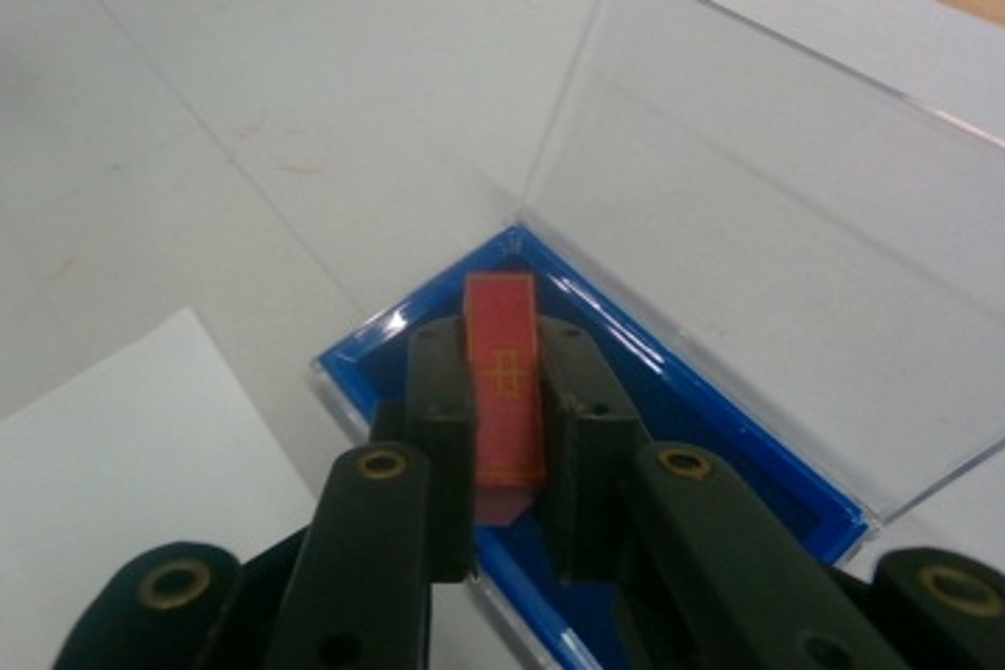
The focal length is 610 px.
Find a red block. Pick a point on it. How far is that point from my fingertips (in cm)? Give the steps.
Where the fingertips would meet: pixel (487, 369), depth: about 11.2 cm
Red block: pixel (501, 294), depth: about 9.8 cm
Forward = object depth - fingertip depth = 9.8 - 11.2 = -1.4 cm
Right of the fingertips: about 0.1 cm
Down from the fingertips: about -1.3 cm
Total distance = sqrt(forward^2 + right^2 + down^2) = sqrt((-1.4)^2 + 0.1^2 + (-1.3)^2) = 1.9 cm
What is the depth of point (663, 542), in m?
0.061
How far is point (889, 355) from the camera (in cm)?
18.9
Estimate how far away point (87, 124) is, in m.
0.284
